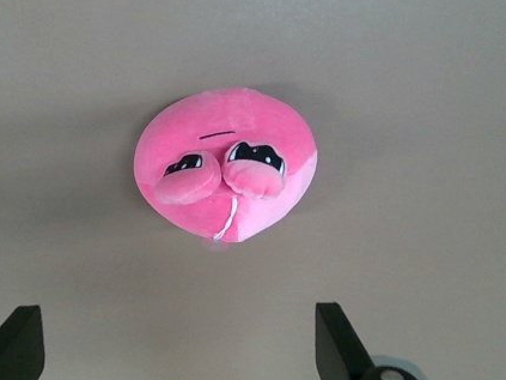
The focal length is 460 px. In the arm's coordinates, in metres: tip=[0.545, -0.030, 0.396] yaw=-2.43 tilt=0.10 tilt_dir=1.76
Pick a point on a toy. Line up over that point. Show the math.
Toy: pixel (226, 158)
Where the gripper would land: (207, 159)
Offset right in the image ≈ 0.016 m
Offset up in the image ≈ -0.002 m
Image right, in the arm's axes = (cos(yaw), sin(yaw)) = (cos(-2.43), sin(-2.43)) = (-0.757, -0.653)
Image up, in the arm's axes = (-sin(yaw), cos(yaw)) = (0.653, -0.757)
Move = offset right * image right + offset up * image up = 0.016 * (-0.757, -0.653) + (-0.002) * (0.653, -0.757) = (-0.013, -0.009) m
New position = tip + move = (0.545, -0.030) + (-0.013, -0.009) = (0.532, -0.039) m
Length of the move = sqrt((-0.013)^2 + (-0.009)^2) = 0.016 m
Lined up to begin with (within 0.02 m)? 0.016 < 0.02, so yes
